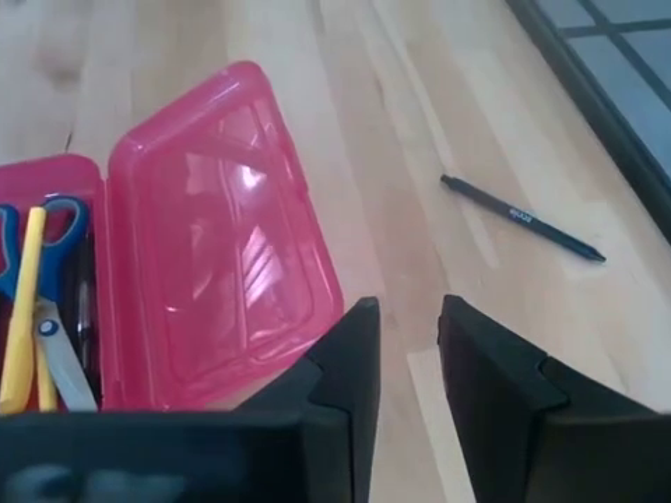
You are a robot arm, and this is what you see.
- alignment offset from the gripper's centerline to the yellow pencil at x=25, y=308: left: 0.221 meters, down: 0.075 meters
